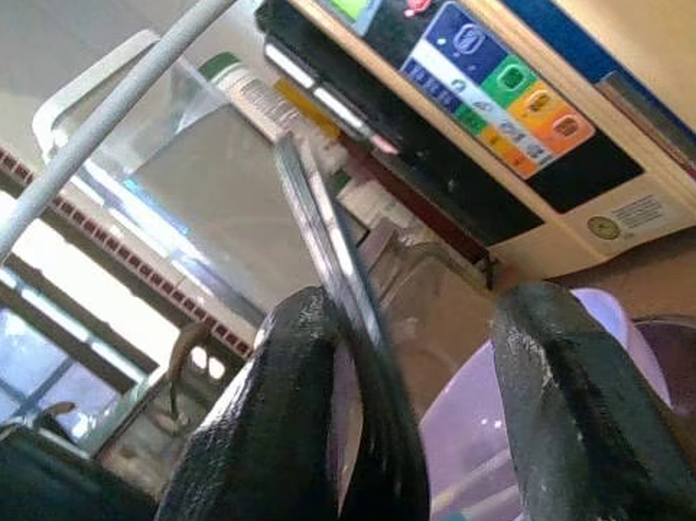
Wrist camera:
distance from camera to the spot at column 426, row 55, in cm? 31.9 centimeters
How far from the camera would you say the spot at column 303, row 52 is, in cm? 41.2 centimeters
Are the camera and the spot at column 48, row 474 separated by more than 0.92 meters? No
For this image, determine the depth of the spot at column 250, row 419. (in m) 0.063 meters
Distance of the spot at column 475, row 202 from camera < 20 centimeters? No
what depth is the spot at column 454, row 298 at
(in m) 0.387 meters
